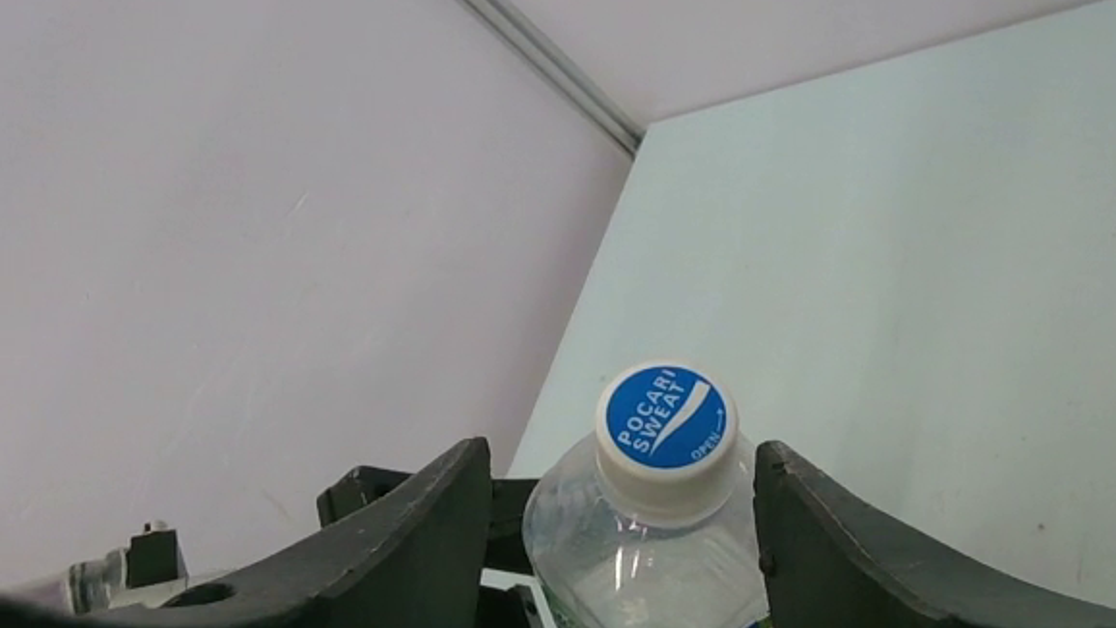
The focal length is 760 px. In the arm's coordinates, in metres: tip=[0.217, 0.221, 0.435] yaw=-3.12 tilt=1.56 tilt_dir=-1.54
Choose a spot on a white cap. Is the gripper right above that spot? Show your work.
White cap: at (667, 422)
Going straight down, the gripper lands at: (645, 473)
Error right in the picture: about 0.006 m
Error up in the picture: about 0.011 m
Picture right, in the arm's axes = (cos(yaw), sin(yaw)) = (cos(-3.12), sin(-3.12)) = (-1.000, -0.022)
Picture up, in the arm's axes = (-sin(yaw), cos(yaw)) = (0.022, -1.000)
Move = error right * picture right + error up * picture up = 0.006 * (-1.000, -0.022) + 0.011 * (0.022, -1.000) = (-0.006, -0.011) m
Target = tip + move = (0.217, 0.221) + (-0.006, -0.011) = (0.211, 0.210) m
Length of the move = sqrt((-0.006)^2 + (-0.011)^2) = 0.013 m
Lined up (within 0.02 m)? 0.013 < 0.02, so yes
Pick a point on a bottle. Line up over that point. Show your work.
Bottle: at (641, 543)
Going straight down, the gripper lands at: (645, 473)
Error right in the picture: about -0.017 m
Error up in the picture: about -0.003 m
Picture right, in the arm's axes = (cos(yaw), sin(yaw)) = (cos(-3.12), sin(-3.12)) = (-1.000, -0.022)
Picture up, in the arm's axes = (-sin(yaw), cos(yaw)) = (0.022, -1.000)
Move = error right * picture right + error up * picture up = -0.017 * (-1.000, -0.022) + (-0.003) * (0.022, -1.000) = (0.017, 0.003) m
Target = tip + move = (0.217, 0.221) + (0.017, 0.003) = (0.234, 0.224) m
Length of the move = sqrt(0.017^2 + 0.003^2) = 0.017 m
Lined up before the move (within 0.02 m)? 0.017 < 0.02, so yes
